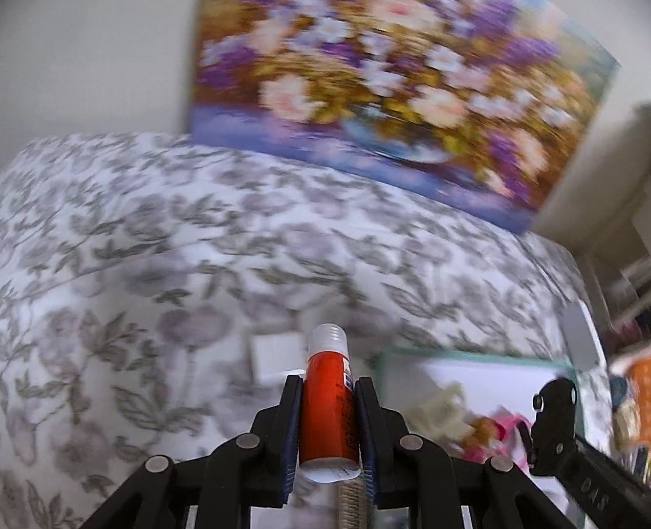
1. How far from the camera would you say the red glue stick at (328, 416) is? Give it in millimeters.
89 mm
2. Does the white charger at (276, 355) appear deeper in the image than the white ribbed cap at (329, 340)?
yes
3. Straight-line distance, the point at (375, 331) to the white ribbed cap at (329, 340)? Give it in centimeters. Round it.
17 cm
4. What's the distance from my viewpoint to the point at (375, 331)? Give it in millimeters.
287 mm
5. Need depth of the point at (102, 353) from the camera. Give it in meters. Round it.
0.22 m
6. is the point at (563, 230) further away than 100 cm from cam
no
